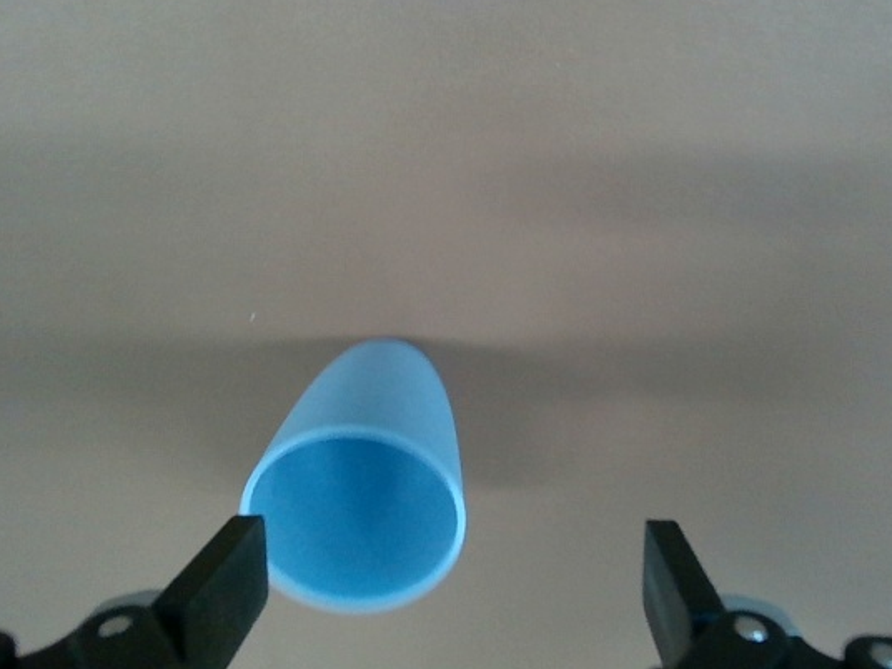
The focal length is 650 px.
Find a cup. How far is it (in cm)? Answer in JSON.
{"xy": [353, 488], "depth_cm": 29.3}
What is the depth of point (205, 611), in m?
0.12
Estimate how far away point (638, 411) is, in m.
0.34
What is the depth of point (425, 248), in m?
0.30
